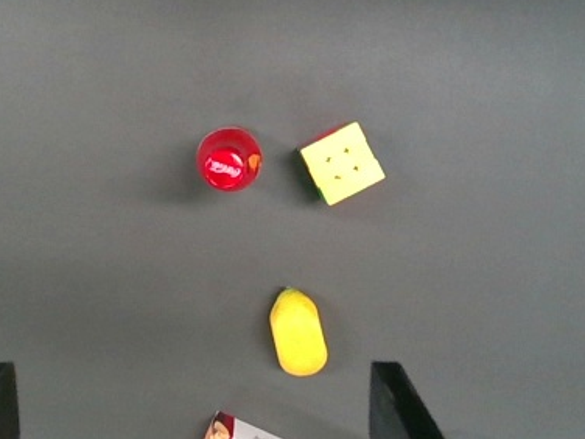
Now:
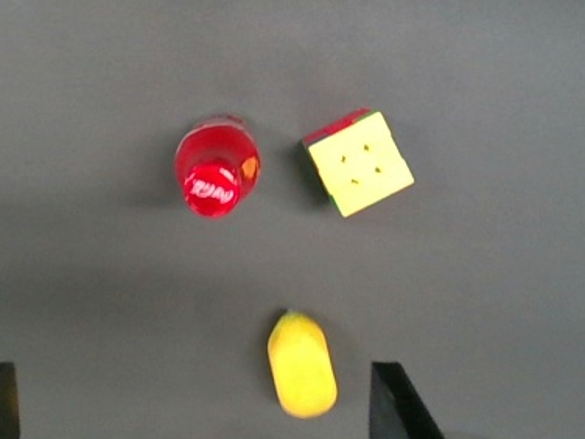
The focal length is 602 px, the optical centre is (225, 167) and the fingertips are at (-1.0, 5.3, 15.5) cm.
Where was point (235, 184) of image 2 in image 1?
[242, 175]
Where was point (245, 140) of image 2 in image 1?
[249, 141]
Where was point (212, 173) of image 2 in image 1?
[223, 165]
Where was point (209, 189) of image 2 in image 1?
[220, 177]
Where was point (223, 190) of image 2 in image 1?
[231, 179]
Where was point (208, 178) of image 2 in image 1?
[219, 169]
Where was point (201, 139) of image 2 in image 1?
[215, 139]
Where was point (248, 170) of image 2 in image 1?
[252, 163]
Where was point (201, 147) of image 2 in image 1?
[215, 143]
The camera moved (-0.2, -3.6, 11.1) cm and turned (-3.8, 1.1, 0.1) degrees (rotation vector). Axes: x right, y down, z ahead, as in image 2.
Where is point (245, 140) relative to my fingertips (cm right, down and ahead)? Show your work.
Same point in image 1: (249, 141)
Lens distortion: small
Without the rotation = (249, 141) rotated by (3.8, -1.1, -0.1) degrees = (237, 101)
Shift in y = 101 − 140 = -39 px
Pixels from centre = 101 − 167 = -66 px
Depth = (focal length × move down − pixels from centre × move ahead) ÷ shift = (602 × (-3.6) − (-66) × 11.1) ÷ (-39) = (-2167.2 − (-732.6)) ÷ (-39) = -1434.6 ÷ (-39) = 36.8 cm
Right of the camera = (x − centre x) × depth ÷ focal length = (245 − 225) × 36.8 ÷ 602 = 1.2 cm
Down from the camera = (y − centre y) × depth ÷ focal length = (140 − 167) × 36.8 ÷ 602 = -1.7 cm
From the fingertips = (right, down, depth) − fingertips = (1.2, -1.7, 36.8) − (-1.0, 5.3, 15.5) = (2.2, -7.0, 21.3) cm
Is that point where the fingertips would close? no
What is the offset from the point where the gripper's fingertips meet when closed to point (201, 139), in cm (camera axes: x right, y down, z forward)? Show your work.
Same point in image 1: (215, 139)
Lens distortion: small
Without the rotation = (215, 139) rotated by (3.8, -1.1, -0.1) degrees = (203, 99)
Shift in y = 99 − 139 = -40 px
Pixels from centre = 99 − 167 = -68 px
Depth = (focal length × move down − pixels from centre × move ahead) ÷ shift = (602 × (-3.6) − (-68) × 11.1) ÷ (-40) = (-2167.2 − (-754.8)) ÷ (-40) = -1412.4 ÷ (-40) = 35.3 cm
Right of the camera = (x − centre x) × depth ÷ focal length = (201 − 225) × 35.3 ÷ 602 = -1.4 cm
Down from the camera = (y − centre y) × depth ÷ focal length = (139 − 167) × 35.3 ÷ 602 = -1.6 cm
From the fingertips = (right, down, depth) − fingertips = (-1.4, -1.6, 35.3) − (-1.0, 5.3, 15.5) = (-0.4, -6.9, 19.8) cm
Is that point where the fingertips would close? no
